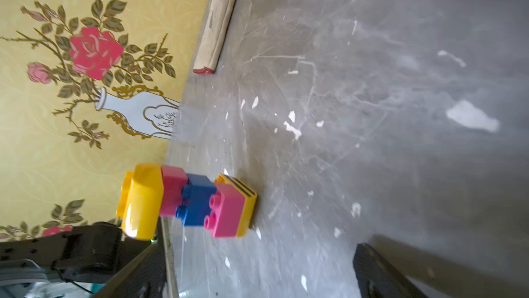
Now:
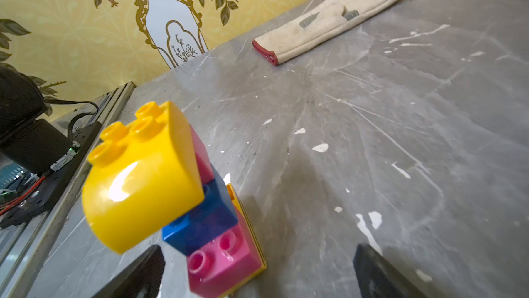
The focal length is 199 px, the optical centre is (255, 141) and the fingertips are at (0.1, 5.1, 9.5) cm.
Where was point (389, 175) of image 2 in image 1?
[289, 81]
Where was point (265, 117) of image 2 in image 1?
[224, 114]
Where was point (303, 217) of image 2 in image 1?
[264, 153]
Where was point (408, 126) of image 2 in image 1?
[287, 37]
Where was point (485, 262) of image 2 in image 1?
[341, 84]
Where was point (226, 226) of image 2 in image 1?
[210, 195]
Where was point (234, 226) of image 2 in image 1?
[216, 191]
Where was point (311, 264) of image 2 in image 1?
[276, 174]
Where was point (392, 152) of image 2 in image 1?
[286, 64]
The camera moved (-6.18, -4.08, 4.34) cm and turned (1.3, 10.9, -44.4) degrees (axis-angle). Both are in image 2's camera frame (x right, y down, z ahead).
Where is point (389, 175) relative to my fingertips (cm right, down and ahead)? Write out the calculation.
Same point in image 1: (289, 81)
Lens distortion: small
Corrected for the turn = (289, 81) rotated by (-1.3, -10.9, 44.4) degrees = (284, 113)
Parallax in x = 284 − 389 = -105 px
Pixels from centre = 284 − 255 = 29 px
Depth = (focal length × move right − pixels from centre × move ahead) / parallax = (199 × (-6.18) − 29 × 4.34) / (-105) = (-1229.82 − 125.86) / (-105) = -1355.68 / (-105) = 12.9 cm
Right of the camera = (x − centre x) × depth / focal length = (389 − 255) × 12.9 / 199 = 8.7 cm
Down from the camera = (y − centre y) × depth / focal length = (175 − 141) × 12.9 / 199 = 2.2 cm
From the fingertips = (right, down, depth) − fingertips = (8.7, 2.2, 12.9) − (0.1, 5.1, 9.5) = (8.6, -2.9, 3.4) cm
Between the fingers? no
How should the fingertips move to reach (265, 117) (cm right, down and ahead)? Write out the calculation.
Same point in image 1: (224, 114)
Lens distortion: small
Corrected for the turn = (224, 114) rotated by (-1.3, -10.9, 44.4) degrees = (215, 89)
Parallax in x = 215 − 265 = -50 px
Pixels from centre = 215 − 255 = -40 px
Depth = (focal length × move right − pixels from centre × move ahead) / parallax = (199 × (-6.18) − (-40) × 4.34) / (-50) = (-1229.82 − (-173.6)) / (-50) = -1056.22 / (-50) = 21.1 cm
Right of the camera = (x − centre x) × depth / focal length = (265 − 255) × 21.1 / 199 = 1.1 cm
Down from the camera = (y − centre y) × depth / focal length = (117 − 141) × 21.1 / 199 = -2.5 cm
From the fingertips = (right, down, depth) − fingertips = (1.1, -2.5, 21.1) − (0.1, 5.1, 9.5) = (1.0, -7.6, 11.6) cm
Between the fingers? no
